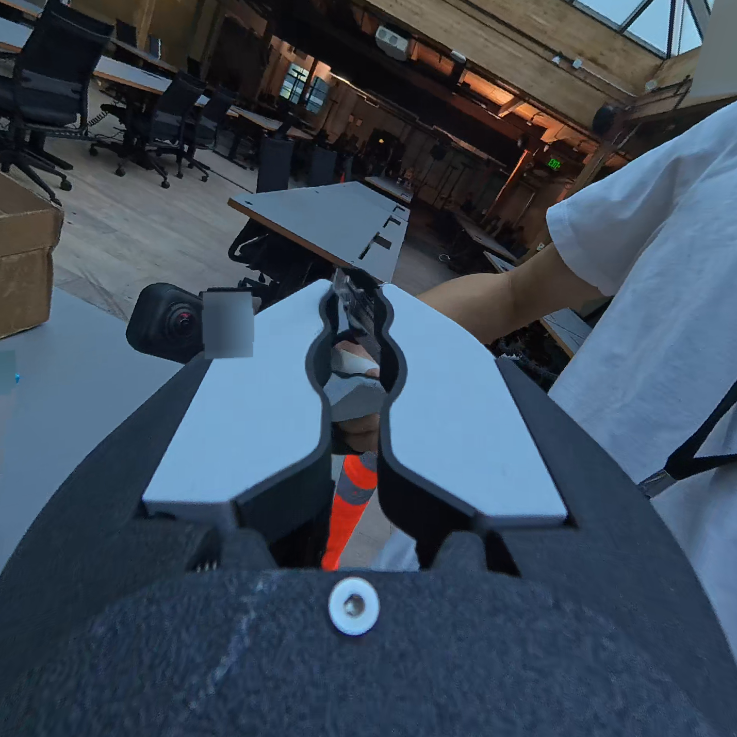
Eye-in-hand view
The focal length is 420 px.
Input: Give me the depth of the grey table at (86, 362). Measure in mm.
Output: Looks like 590 millimeters.
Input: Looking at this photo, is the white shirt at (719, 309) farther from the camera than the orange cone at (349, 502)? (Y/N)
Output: N
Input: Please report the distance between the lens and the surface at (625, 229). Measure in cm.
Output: Roughly 36.4 centimeters from the viewpoint.
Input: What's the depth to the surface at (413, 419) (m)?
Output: I'd say 0.080 meters.
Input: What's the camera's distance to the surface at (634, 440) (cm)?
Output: It's roughly 29.9 centimeters from the lens.
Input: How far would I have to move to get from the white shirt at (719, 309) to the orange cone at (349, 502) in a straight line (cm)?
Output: 96.6 centimeters
